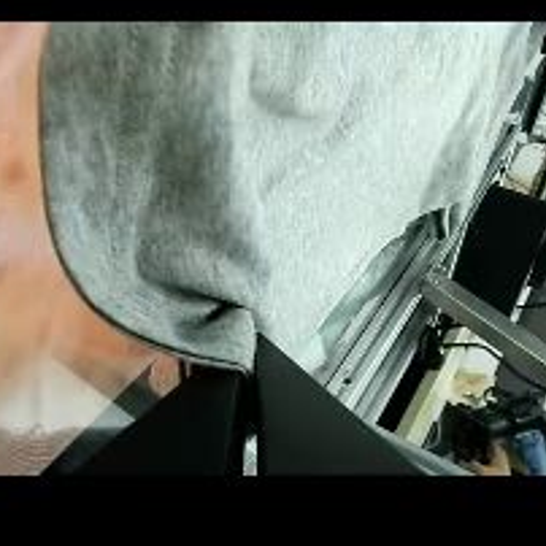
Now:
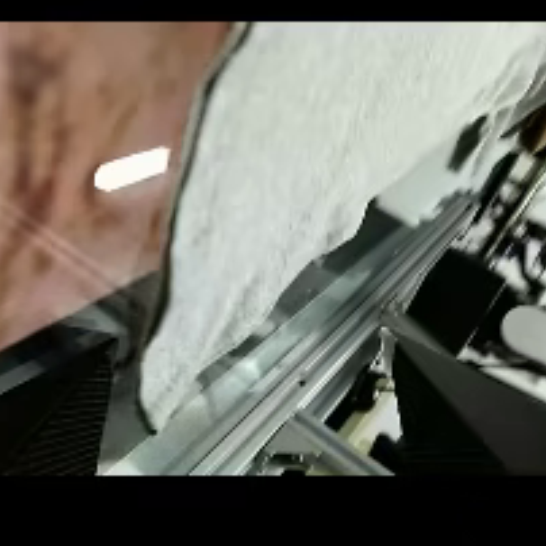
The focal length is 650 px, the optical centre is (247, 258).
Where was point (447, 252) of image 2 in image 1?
[490, 189]
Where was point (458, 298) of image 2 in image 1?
[509, 237]
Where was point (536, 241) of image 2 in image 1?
out of view
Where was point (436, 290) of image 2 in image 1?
[485, 233]
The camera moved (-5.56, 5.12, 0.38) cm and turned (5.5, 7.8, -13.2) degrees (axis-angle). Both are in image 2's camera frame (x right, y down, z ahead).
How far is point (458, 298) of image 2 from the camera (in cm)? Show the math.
In image 1: (509, 237)
Lens distortion: small
With the camera's turn undone = (509, 237) rotated by (-5.5, -7.8, 13.2) degrees = (404, 347)
Disparity in x = 404 − 458 = -54 px
Pixels from centre = 404 − 247 = 157 px
Depth = (focal length × move right − pixels from centre × move ahead) ÷ disparity = (650 × (-5.56) − 157 × 0.38) ÷ (-54) = (-3614 − 59.66) ÷ (-54) = -3673.66 ÷ (-54) = 68.0 cm
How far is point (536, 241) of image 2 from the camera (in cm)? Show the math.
In image 1: out of view, so can't triangulate
Depth ≈ 269.8 cm
